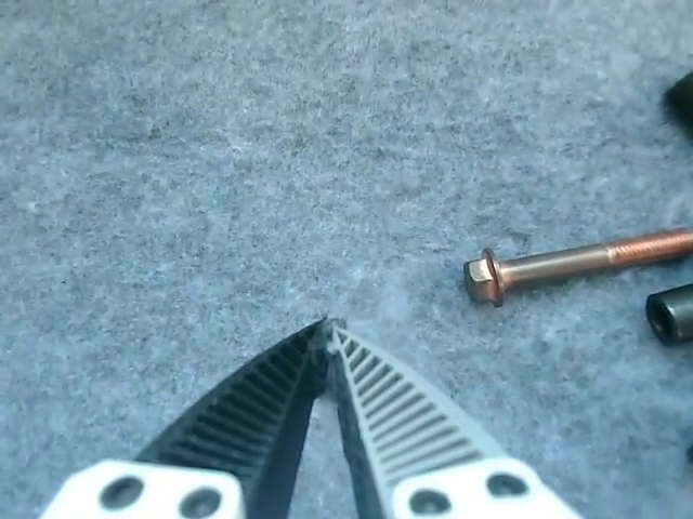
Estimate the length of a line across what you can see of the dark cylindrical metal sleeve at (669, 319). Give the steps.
True size ≈ 1.8 cm
Edges: (669, 290), (669, 344)
Size in pixels = 344 - 290 = 54 px
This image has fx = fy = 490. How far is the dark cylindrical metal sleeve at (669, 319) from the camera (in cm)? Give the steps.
Distance = focal length * true size / size in pixels = 490 * 1.8 / 54 = 16.3 cm
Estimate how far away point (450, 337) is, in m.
0.175
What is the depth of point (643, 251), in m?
0.162
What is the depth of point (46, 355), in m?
0.199
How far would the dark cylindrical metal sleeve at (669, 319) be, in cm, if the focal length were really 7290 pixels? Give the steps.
Distance = focal length * true size / size in pixels = 7290 * 1.8 / 54 = 243.0 cm
